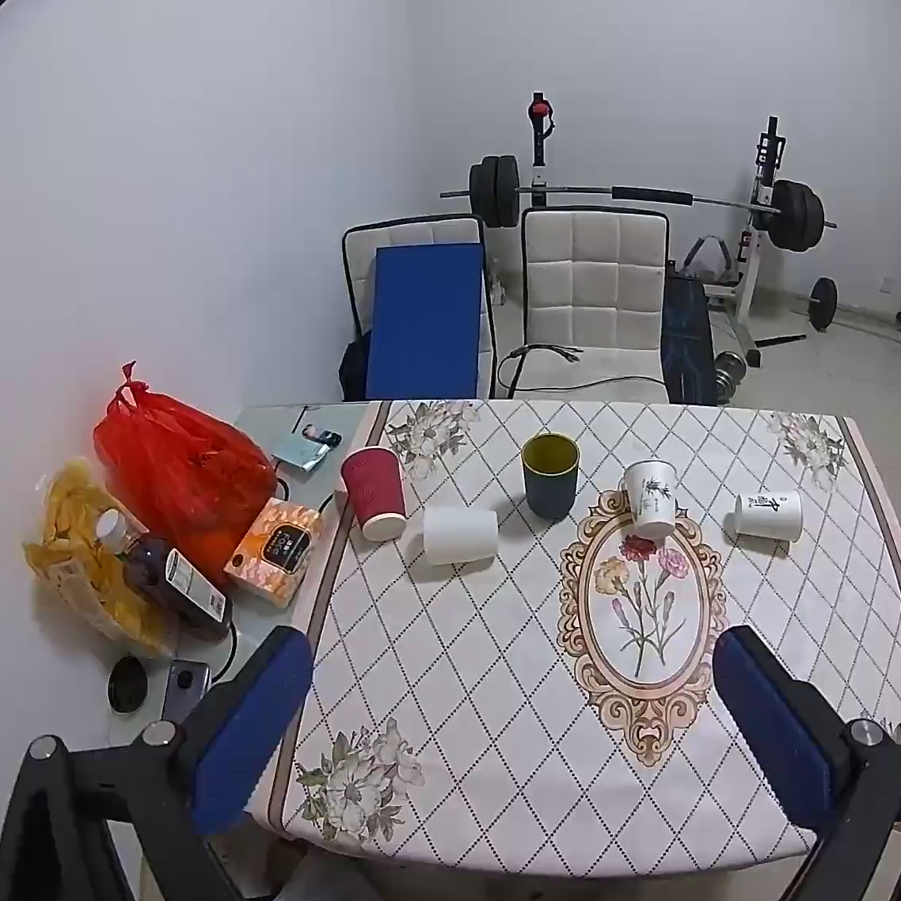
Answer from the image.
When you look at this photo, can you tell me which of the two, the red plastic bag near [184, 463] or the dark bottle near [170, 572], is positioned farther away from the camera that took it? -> the red plastic bag
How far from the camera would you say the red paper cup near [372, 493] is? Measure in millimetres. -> 624 mm
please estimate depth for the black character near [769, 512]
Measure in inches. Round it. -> 23 in
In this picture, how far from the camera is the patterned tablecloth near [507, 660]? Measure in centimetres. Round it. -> 54 cm
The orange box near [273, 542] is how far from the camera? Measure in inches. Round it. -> 24 in
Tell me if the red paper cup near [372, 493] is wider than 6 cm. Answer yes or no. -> yes
